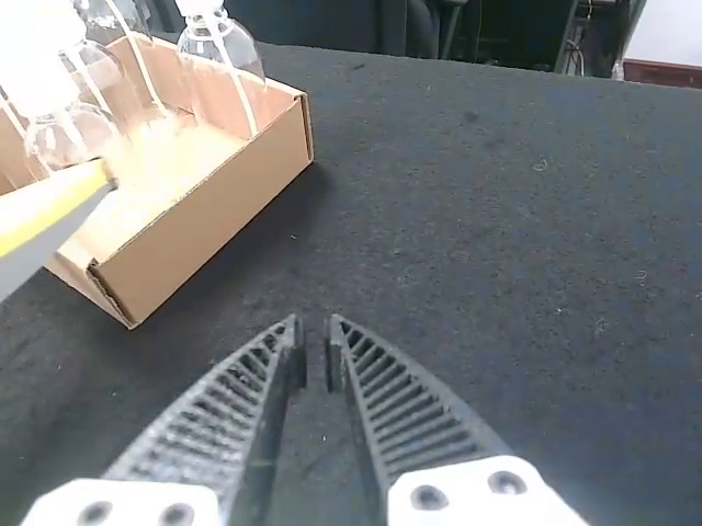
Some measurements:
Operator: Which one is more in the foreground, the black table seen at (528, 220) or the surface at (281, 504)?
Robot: The surface at (281, 504).
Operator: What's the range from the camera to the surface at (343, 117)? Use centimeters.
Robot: Roughly 36.8 cm.
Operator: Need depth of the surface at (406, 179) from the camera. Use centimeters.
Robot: Roughly 32.0 cm.
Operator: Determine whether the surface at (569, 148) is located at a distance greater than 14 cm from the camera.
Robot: Yes.
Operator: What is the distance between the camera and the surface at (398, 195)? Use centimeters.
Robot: Roughly 31.2 cm.
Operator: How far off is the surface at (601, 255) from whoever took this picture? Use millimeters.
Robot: Roughly 271 mm.
